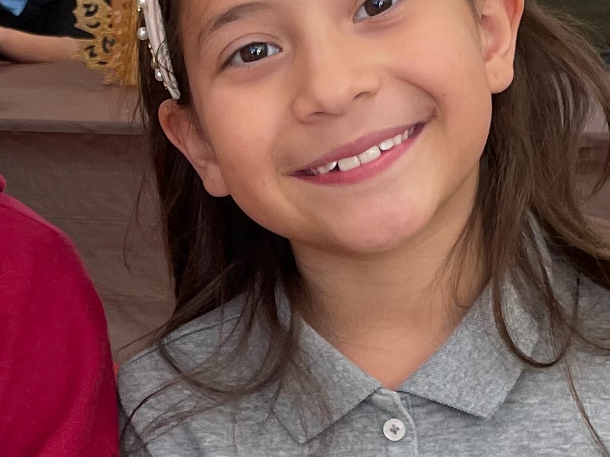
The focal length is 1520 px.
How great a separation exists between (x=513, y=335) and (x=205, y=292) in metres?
0.24

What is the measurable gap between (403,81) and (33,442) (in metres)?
0.33

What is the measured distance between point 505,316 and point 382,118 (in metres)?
0.18

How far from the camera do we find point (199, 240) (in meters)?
1.21

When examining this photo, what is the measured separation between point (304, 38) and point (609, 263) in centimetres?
29

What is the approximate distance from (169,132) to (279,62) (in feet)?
0.46

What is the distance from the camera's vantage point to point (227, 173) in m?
1.04

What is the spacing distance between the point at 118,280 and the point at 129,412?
108 cm

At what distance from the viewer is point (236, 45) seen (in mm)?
1009

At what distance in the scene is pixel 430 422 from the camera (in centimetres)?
106

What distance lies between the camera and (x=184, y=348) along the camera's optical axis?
1117 mm

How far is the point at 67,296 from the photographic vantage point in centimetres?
101

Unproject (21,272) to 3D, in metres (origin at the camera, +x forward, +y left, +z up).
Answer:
(1.00, 0.19, -0.03)

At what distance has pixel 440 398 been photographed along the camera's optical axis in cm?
105

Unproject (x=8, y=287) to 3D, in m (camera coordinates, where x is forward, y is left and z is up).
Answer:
(0.99, 0.20, -0.04)

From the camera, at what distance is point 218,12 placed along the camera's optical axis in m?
1.00

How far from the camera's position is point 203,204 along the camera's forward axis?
1.20m

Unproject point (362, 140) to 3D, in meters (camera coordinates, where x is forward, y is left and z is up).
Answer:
(1.00, -0.04, 0.06)
